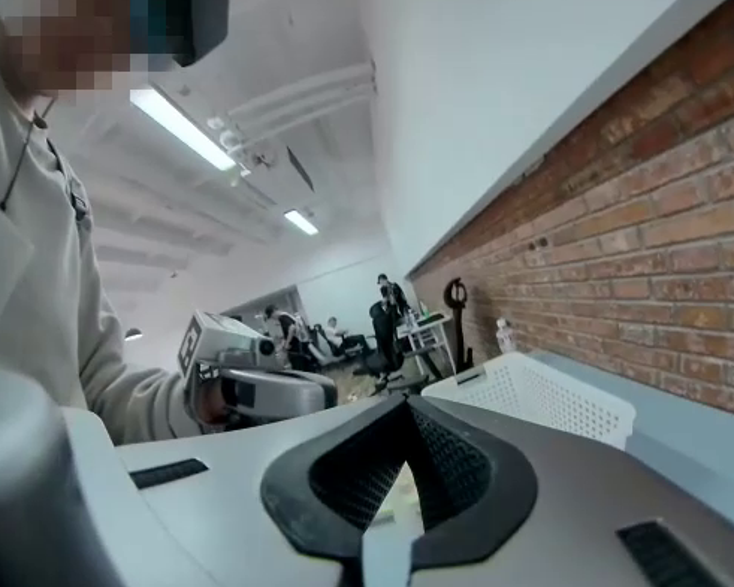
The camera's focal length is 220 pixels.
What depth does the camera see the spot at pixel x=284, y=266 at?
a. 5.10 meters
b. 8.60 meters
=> a
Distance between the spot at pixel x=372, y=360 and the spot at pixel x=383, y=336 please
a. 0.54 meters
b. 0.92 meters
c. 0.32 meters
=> c
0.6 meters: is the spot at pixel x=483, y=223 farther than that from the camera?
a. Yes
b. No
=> a
